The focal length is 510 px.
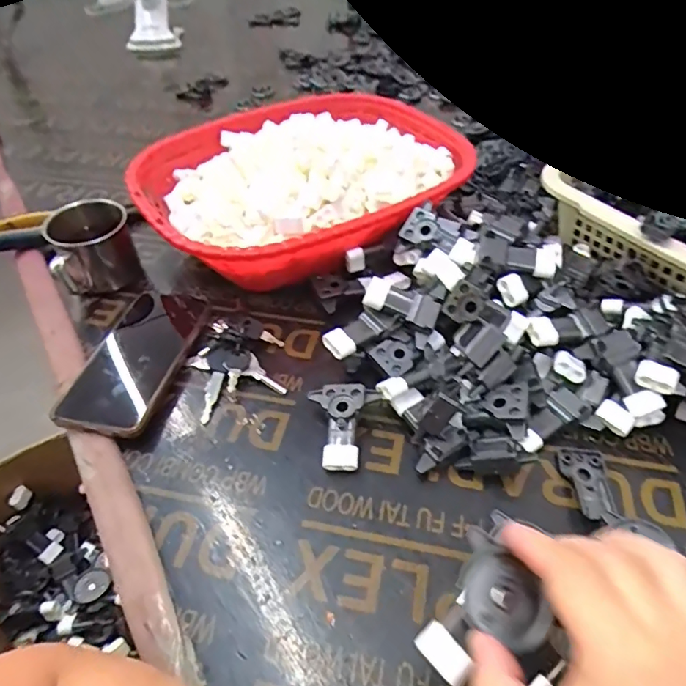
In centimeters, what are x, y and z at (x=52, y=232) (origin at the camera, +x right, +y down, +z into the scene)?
(-27.7, -10.5, 48.7)

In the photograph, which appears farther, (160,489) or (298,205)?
(298,205)

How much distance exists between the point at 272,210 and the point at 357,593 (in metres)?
0.332

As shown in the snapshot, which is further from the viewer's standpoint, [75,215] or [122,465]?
[75,215]

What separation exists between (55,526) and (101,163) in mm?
500

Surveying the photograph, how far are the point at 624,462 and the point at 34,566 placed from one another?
0.653 meters

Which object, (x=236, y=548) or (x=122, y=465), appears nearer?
(x=236, y=548)

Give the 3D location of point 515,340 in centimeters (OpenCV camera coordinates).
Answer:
(14.0, -0.2, 41.6)

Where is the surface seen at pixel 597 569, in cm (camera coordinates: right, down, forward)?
(10.7, 9.5, 21.5)

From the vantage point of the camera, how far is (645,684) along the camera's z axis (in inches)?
6.73

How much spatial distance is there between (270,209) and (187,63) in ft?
2.799

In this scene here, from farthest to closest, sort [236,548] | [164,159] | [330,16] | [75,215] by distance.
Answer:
1. [330,16]
2. [164,159]
3. [75,215]
4. [236,548]

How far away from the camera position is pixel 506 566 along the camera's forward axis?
0.838ft

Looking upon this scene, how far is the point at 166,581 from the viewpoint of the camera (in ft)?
1.092

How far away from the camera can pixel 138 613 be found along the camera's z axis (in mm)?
320

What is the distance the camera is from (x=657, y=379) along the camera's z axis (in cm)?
37.5

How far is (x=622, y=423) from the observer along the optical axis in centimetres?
39.0

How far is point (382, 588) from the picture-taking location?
0.332 m

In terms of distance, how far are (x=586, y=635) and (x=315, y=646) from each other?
0.177 m

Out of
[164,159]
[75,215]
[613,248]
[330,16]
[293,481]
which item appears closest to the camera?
[293,481]

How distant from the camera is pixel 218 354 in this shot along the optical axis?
1.494ft

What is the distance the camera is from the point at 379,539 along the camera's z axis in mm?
355

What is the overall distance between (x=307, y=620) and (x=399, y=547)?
7.6 centimetres
